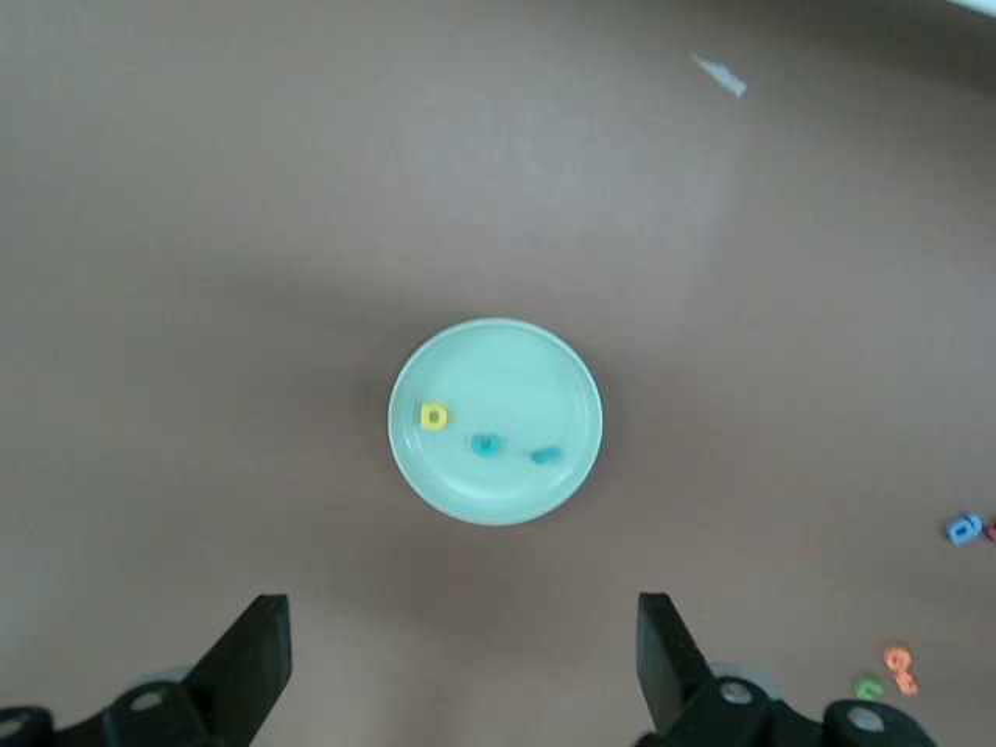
The green plate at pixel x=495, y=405 is at a depth of 0.57 m.
